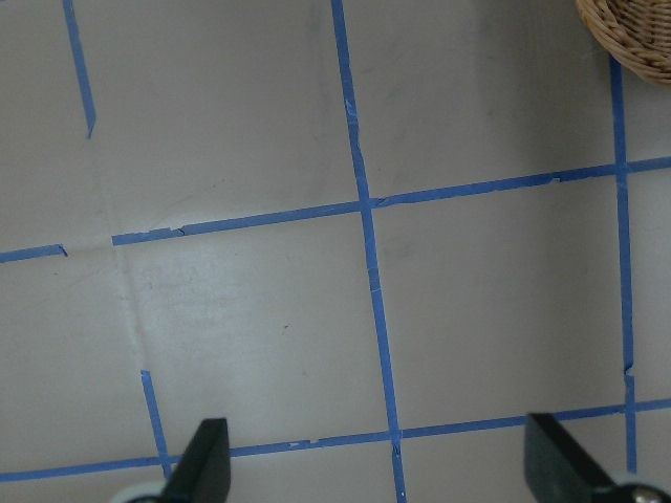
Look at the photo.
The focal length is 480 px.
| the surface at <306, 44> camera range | 43 cm |
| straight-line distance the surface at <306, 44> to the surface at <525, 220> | 26 cm |
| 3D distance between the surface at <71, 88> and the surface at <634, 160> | 52 cm |
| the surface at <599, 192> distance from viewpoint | 45 cm |
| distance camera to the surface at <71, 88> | 45 cm |
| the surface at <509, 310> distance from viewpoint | 47 cm |
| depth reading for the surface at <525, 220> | 46 cm |
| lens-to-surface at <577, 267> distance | 46 cm |
